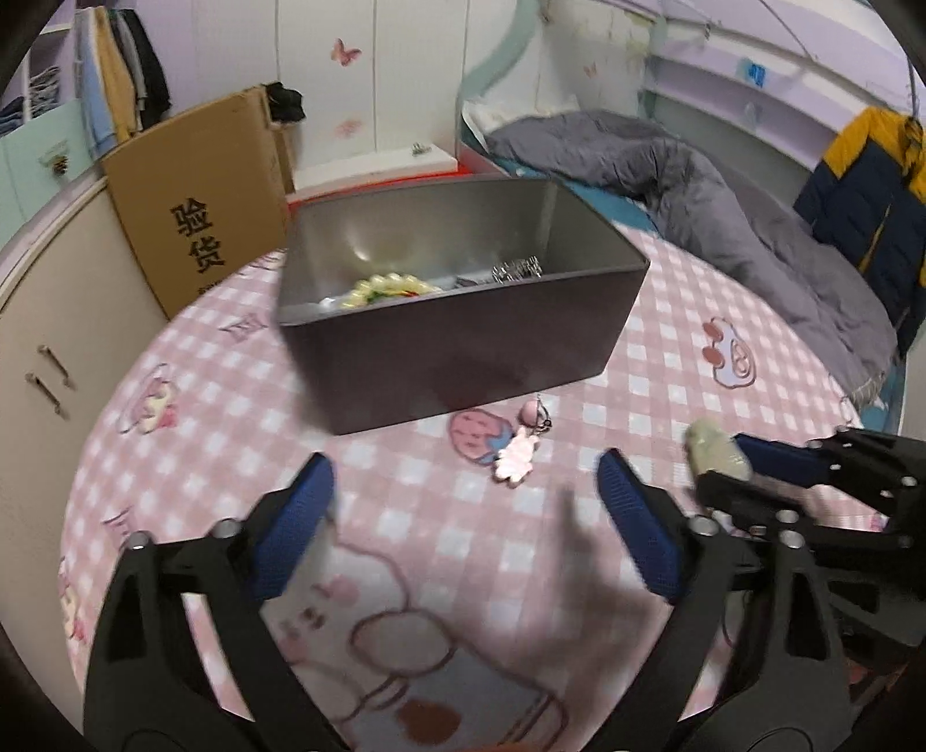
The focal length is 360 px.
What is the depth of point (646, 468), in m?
0.141
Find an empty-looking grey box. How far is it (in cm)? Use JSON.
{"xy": [406, 358], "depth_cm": 12.5}
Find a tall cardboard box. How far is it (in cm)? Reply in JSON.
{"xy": [194, 186], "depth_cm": 60.8}
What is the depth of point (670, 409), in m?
0.162
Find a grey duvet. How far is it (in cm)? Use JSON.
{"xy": [705, 207], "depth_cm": 66.6}
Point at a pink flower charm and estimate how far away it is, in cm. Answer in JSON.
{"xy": [513, 465], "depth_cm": 13.7}
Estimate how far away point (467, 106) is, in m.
1.305
